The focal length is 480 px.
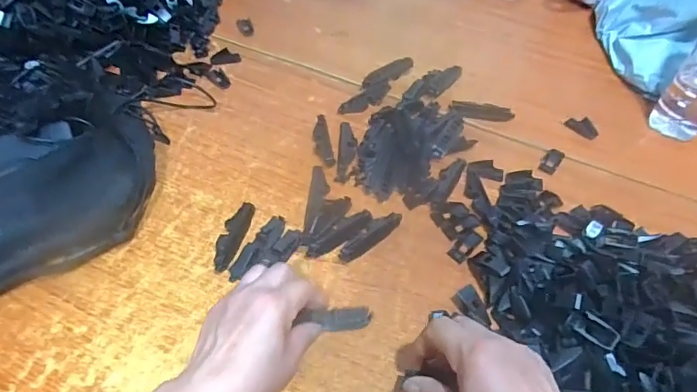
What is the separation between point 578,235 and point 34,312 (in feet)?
1.739

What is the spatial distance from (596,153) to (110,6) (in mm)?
674

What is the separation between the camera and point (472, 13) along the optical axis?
777mm

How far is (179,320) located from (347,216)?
0.189m

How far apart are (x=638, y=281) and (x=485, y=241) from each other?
141 millimetres

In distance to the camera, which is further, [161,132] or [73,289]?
[161,132]

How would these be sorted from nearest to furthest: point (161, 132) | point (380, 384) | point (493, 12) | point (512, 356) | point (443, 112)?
point (512, 356), point (380, 384), point (161, 132), point (443, 112), point (493, 12)

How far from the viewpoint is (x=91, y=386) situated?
38.8 cm

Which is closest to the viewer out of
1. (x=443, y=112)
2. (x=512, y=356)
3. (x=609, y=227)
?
(x=512, y=356)

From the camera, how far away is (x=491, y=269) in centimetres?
45.8

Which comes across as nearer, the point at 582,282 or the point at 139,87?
the point at 582,282

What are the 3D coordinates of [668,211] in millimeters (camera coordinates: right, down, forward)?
(365, 18, 545)

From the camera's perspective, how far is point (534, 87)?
679 millimetres

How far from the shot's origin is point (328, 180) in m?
0.538

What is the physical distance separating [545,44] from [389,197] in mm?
400

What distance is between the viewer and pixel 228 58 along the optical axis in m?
0.680

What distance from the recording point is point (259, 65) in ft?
2.234

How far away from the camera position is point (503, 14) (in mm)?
785

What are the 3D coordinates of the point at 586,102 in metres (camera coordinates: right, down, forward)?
(0.328, -0.130, 0.658)

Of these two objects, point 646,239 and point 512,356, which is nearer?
point 512,356

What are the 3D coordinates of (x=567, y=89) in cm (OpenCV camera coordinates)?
(30.8, -15.0, 67.3)

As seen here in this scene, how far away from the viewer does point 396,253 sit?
484 millimetres

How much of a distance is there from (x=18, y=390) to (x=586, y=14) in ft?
2.970
